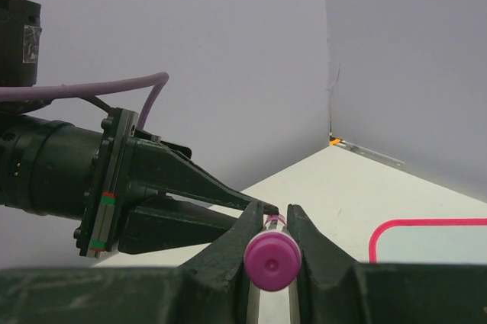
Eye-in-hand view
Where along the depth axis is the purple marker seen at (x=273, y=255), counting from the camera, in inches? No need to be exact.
3 inches
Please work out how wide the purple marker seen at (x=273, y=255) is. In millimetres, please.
14 millimetres
